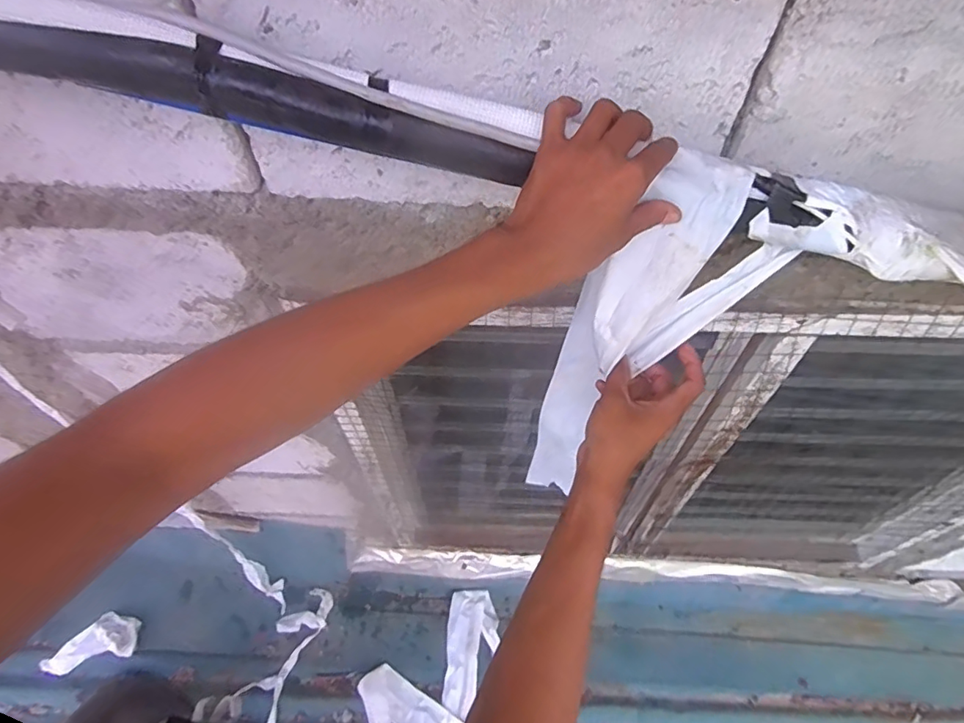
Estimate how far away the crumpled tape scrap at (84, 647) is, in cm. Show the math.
Opposite edges: (39, 662), (138, 634)
Real size ≈ 22.4 cm
Size in pixels = √((138 - 39)² + (662 - 634)²) = 103 px
Focal length ≈ 540 px
Distance from the camera = focal length · real size / size in pixels = 540 · 22.4 / 103 = 117.4 cm
